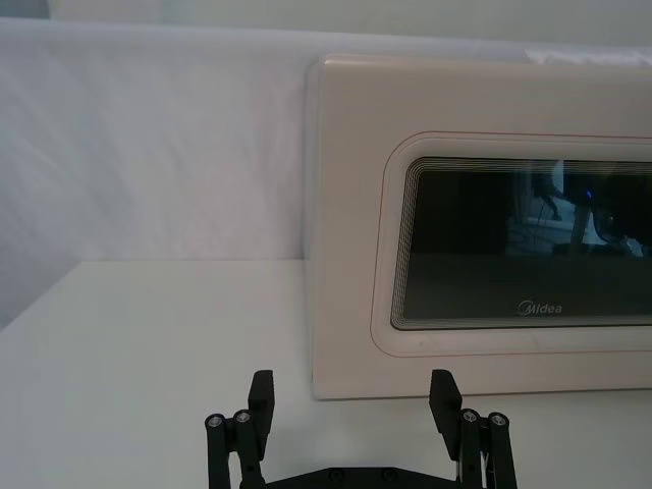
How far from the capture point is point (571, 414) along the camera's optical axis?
0.305 m

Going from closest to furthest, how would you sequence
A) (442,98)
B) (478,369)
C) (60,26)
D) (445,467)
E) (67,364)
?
(442,98)
(445,467)
(478,369)
(67,364)
(60,26)

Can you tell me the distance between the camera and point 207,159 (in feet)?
1.673

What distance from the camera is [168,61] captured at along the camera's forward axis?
0.461 m

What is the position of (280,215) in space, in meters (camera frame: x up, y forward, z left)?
(0.040, 0.549, 0.066)

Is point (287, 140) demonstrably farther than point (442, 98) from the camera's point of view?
Yes

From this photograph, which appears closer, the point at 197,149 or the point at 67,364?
the point at 67,364

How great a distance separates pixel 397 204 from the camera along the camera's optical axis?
24.8cm

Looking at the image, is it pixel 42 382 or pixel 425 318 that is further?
pixel 42 382

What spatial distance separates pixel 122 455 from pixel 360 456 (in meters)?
0.158

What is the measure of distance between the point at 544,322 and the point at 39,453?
36.2cm

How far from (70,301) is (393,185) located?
1.304ft

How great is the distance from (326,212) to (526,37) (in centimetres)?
56.0

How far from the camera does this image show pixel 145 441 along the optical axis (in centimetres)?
27.7

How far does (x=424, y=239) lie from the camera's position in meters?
0.263

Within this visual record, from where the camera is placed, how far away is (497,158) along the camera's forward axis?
0.241 m

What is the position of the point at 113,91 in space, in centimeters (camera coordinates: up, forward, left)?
(17.9, 46.7, 25.2)

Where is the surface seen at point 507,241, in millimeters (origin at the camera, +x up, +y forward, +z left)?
(2, 271, -120)

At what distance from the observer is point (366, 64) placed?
0.699ft

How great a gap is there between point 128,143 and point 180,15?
0.672 ft

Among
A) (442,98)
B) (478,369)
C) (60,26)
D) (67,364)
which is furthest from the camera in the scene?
(60,26)

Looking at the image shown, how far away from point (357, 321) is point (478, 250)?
95 millimetres

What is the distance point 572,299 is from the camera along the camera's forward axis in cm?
29.2
